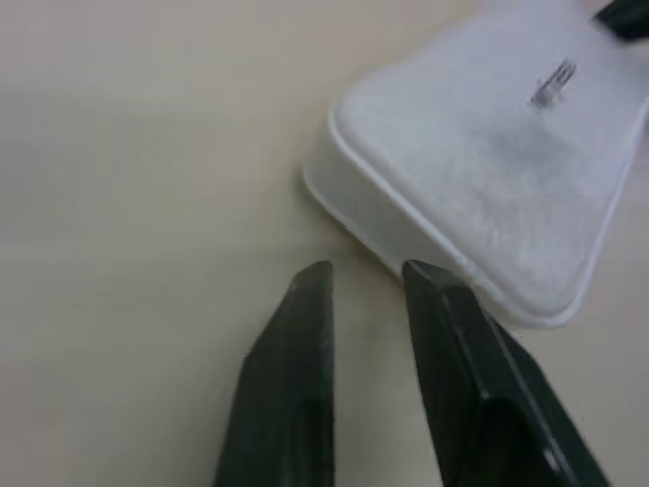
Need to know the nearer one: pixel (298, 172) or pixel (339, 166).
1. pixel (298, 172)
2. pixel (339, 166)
2
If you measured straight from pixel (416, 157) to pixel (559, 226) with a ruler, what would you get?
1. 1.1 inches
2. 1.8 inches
2
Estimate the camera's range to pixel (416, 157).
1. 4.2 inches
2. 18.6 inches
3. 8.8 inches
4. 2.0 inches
1
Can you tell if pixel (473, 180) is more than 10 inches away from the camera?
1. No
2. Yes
1
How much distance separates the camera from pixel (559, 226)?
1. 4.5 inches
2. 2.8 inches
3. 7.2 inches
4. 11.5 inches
1
